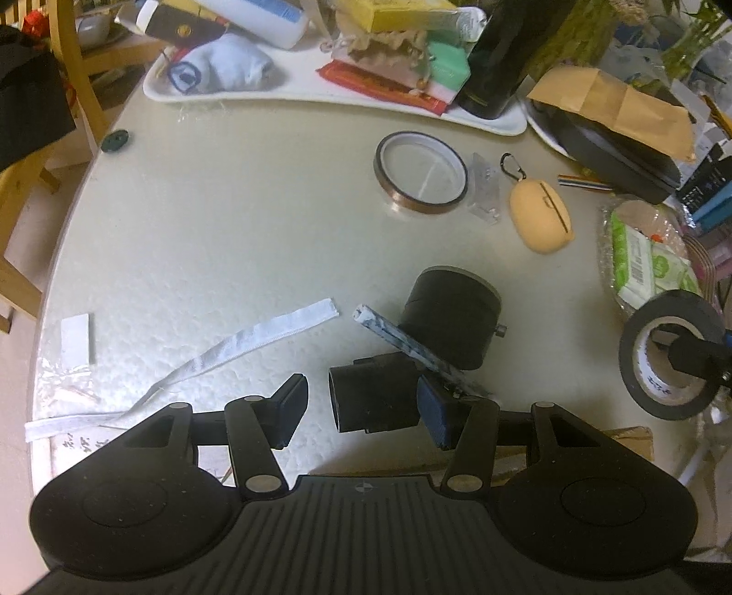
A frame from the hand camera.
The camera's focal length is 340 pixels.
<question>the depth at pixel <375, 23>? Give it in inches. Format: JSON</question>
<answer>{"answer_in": 8.7}</answer>
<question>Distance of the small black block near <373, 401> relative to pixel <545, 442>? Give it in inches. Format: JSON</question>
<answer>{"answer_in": 4.4}</answer>
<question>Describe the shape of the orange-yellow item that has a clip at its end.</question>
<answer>Rounded oval, like an egg</answer>
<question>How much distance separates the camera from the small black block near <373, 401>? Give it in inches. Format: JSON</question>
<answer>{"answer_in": 6.8}</answer>
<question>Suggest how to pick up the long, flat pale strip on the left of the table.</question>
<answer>Pinch it gently and lift slowly</answer>
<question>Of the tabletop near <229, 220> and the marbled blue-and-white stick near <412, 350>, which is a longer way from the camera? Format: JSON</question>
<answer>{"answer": "tabletop"}</answer>
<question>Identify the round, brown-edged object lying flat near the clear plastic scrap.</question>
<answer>It looks like a roll of tape.</answer>
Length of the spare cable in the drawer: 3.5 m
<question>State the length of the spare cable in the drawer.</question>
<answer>The spare cable in the drawer is 3.5 m long.</answer>
